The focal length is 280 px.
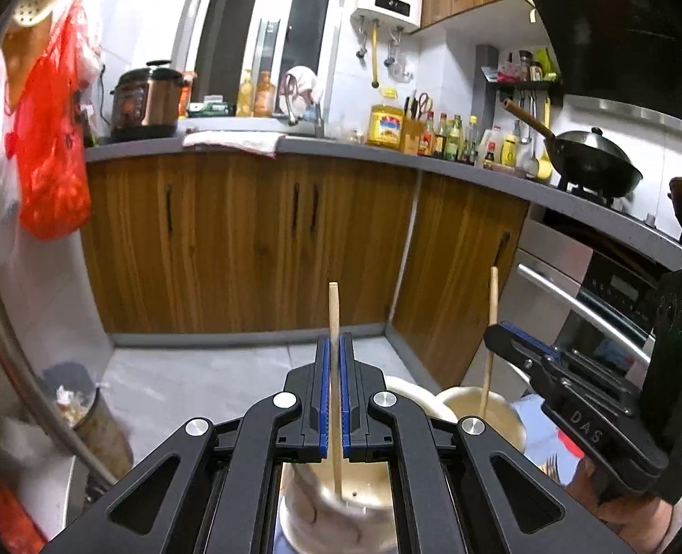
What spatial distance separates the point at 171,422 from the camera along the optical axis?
697mm

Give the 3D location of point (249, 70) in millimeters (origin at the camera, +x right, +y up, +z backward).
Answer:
(-479, 1089, -1147)

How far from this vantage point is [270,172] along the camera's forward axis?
2.657 feet

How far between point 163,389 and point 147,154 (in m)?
0.781

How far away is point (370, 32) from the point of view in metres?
1.079

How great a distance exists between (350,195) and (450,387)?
0.720 meters

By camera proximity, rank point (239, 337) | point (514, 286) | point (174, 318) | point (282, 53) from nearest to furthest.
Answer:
1. point (514, 286)
2. point (174, 318)
3. point (239, 337)
4. point (282, 53)

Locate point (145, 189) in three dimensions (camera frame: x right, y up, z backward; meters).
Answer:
(-0.601, 0.269, -0.695)

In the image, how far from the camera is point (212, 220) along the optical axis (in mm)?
817

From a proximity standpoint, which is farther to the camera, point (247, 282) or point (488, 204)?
point (247, 282)

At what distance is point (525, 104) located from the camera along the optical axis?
2.987 ft

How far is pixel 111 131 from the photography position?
64.5 cm

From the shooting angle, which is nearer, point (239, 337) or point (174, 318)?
point (174, 318)

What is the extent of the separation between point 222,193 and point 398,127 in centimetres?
89.6

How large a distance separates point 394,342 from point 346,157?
776 millimetres

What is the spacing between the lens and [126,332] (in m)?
0.875

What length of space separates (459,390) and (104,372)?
3.941 feet

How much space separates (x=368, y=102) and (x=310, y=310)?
1.071 meters

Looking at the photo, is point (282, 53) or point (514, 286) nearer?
point (514, 286)

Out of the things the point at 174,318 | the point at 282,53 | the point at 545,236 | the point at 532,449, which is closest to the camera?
the point at 532,449

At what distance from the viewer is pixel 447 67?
41.97 inches

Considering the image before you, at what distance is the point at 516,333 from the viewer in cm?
15.5

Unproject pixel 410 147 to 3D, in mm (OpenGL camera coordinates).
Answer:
(345, 641, -1276)
